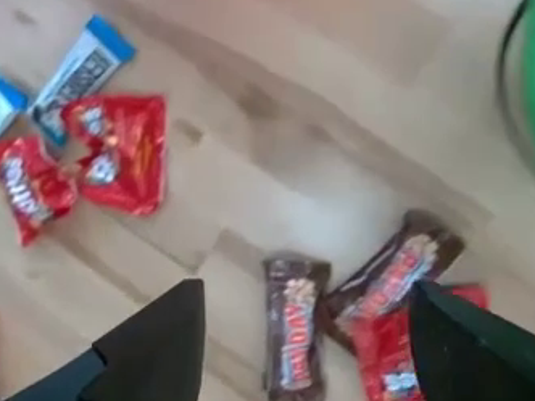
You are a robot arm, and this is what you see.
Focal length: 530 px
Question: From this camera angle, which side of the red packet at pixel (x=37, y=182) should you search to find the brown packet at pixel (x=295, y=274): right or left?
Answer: right

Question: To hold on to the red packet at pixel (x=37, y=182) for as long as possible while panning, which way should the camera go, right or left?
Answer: left

